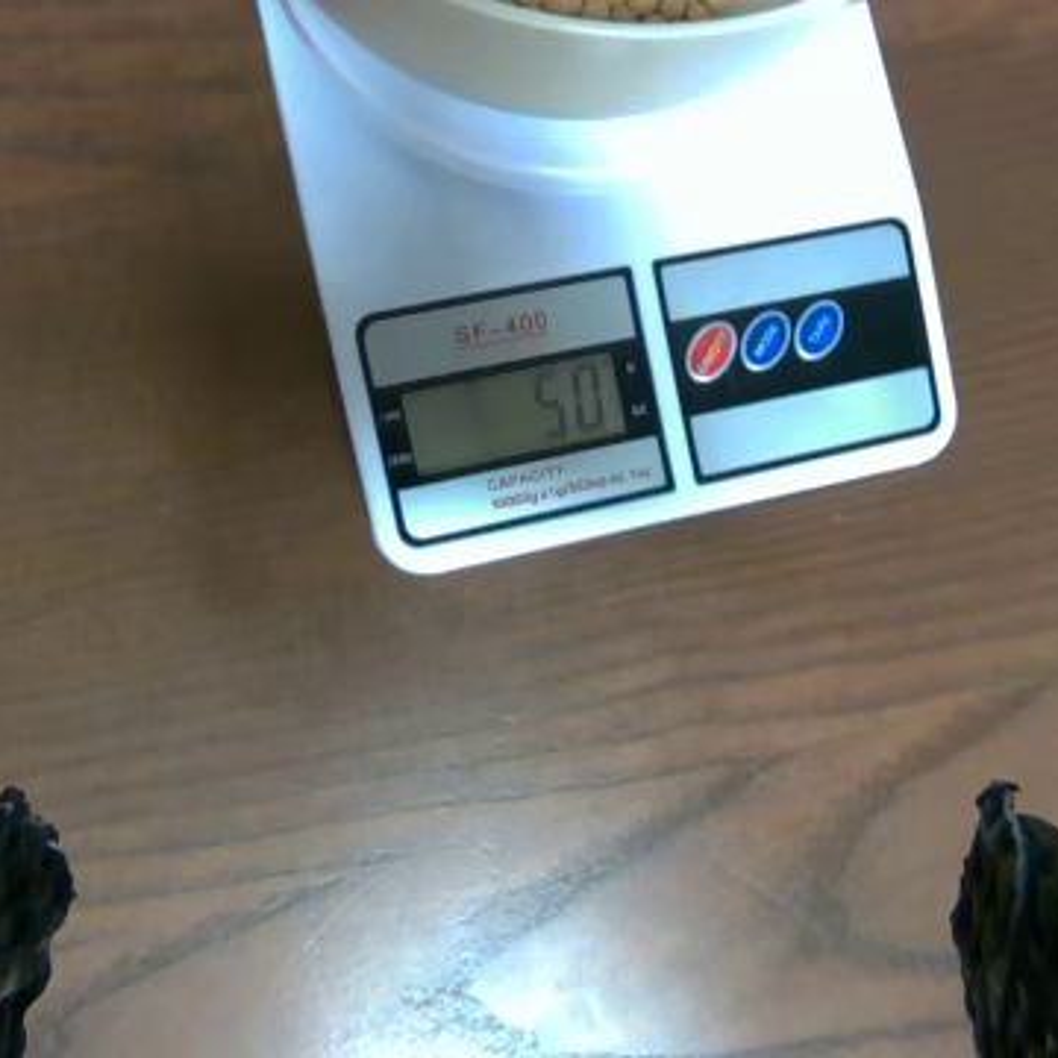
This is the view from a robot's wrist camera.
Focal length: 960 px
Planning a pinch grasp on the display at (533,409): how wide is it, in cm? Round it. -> 2 cm.
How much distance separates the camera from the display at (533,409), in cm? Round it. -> 23 cm.
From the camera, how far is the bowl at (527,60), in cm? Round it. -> 16 cm.
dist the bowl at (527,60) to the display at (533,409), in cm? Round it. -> 8 cm.
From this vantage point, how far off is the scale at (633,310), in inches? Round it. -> 9 in.
